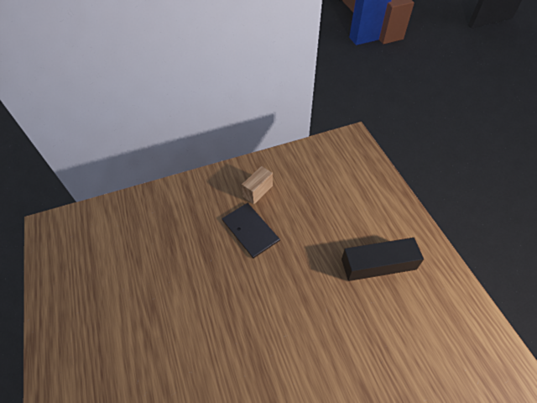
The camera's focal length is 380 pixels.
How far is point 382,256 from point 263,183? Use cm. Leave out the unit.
29
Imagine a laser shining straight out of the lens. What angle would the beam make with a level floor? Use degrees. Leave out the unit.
55
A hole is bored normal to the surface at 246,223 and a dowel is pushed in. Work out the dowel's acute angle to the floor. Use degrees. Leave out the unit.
90
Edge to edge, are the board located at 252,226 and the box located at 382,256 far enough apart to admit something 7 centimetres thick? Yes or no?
yes
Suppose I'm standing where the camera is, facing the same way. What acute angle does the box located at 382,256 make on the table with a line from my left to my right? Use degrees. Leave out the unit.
10
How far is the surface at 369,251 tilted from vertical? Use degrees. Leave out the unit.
90
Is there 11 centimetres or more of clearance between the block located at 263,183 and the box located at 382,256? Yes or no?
yes
